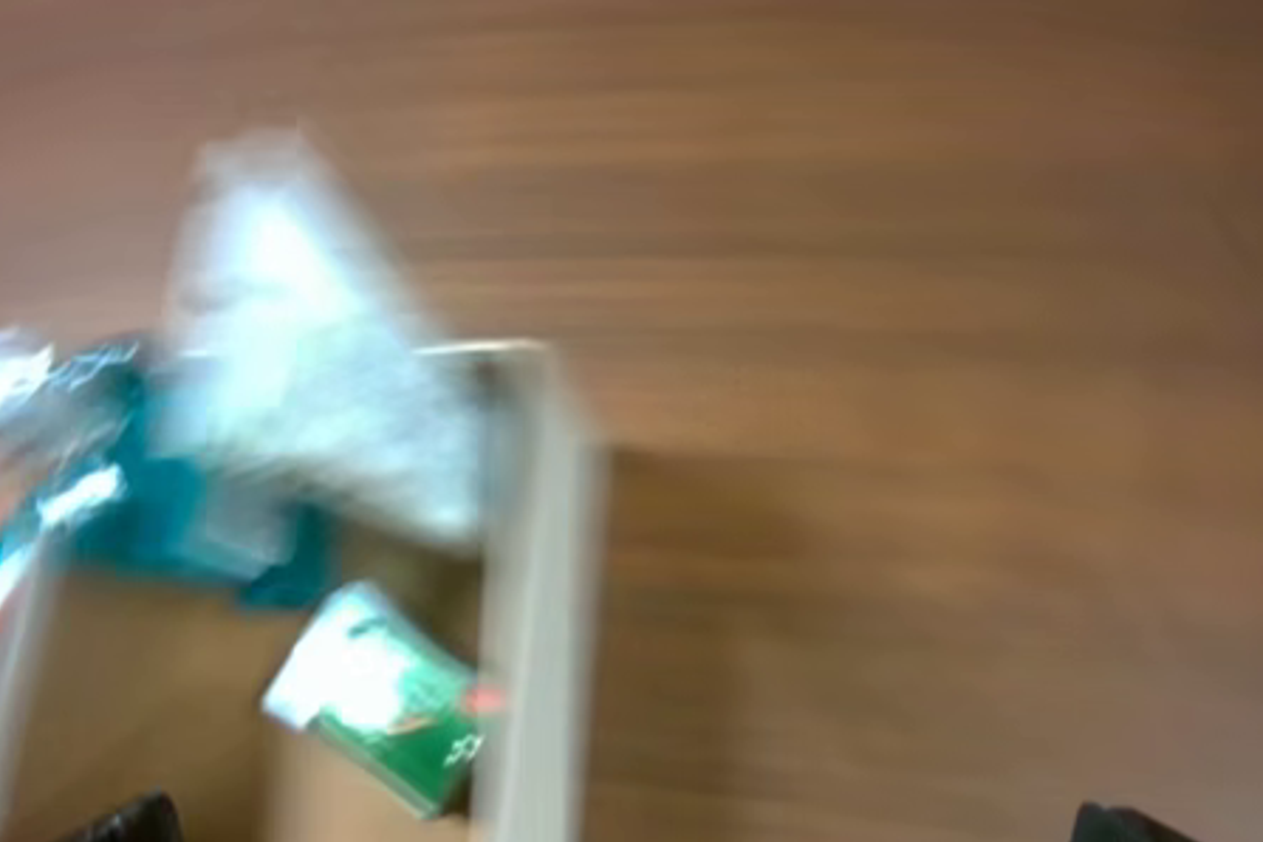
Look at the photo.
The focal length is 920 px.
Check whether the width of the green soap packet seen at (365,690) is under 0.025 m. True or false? False.
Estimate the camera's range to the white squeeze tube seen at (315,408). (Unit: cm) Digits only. 23.1
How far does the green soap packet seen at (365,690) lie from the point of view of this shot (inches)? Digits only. 14.3
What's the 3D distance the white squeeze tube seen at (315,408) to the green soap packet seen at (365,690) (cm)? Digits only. 16.9
